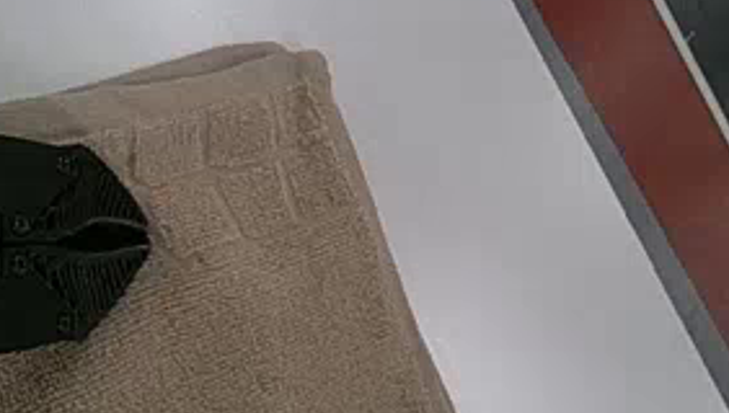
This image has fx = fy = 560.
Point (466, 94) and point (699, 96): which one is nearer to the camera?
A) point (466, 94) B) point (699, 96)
A)
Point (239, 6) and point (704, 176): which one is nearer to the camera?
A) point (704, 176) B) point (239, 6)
B)
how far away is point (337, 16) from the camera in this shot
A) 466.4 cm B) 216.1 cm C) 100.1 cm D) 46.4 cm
D)
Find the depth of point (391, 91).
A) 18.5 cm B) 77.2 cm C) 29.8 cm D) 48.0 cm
D)
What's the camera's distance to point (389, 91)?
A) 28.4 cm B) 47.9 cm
B)
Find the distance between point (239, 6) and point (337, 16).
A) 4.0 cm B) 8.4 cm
B)
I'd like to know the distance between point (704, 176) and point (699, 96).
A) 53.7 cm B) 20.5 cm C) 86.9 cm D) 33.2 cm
D)
